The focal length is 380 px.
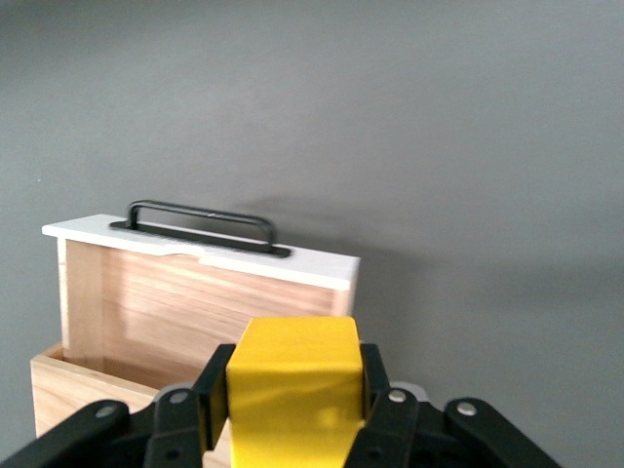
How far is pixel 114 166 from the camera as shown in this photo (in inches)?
21.28

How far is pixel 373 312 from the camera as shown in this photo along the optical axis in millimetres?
516

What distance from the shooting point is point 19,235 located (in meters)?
0.61

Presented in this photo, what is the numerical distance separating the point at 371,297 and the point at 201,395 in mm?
408

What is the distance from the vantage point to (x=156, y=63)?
49.0 cm

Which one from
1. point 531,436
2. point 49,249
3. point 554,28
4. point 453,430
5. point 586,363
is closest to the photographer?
point 453,430

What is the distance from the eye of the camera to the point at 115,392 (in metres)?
0.40

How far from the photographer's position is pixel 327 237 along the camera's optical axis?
19.81 inches

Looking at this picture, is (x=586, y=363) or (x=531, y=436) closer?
(x=586, y=363)

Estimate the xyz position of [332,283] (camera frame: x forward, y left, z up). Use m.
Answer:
(0.339, -0.016, -0.043)

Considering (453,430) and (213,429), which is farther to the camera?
(213,429)

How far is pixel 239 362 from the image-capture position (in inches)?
5.13

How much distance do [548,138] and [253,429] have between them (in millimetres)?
444

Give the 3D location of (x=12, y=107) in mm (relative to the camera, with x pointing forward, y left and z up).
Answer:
(550, 445, 188)

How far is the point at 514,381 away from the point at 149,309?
18.96 inches

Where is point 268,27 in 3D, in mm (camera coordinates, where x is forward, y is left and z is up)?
(451, 55, 250)

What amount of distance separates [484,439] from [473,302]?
0.43 m

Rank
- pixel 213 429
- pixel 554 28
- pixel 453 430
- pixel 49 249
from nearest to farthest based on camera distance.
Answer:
pixel 453 430
pixel 213 429
pixel 554 28
pixel 49 249

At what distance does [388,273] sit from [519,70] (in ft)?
0.91

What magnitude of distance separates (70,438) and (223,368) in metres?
0.05

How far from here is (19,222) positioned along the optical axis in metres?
0.60

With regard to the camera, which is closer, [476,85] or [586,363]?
[476,85]

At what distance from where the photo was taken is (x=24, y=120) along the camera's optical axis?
1.809ft
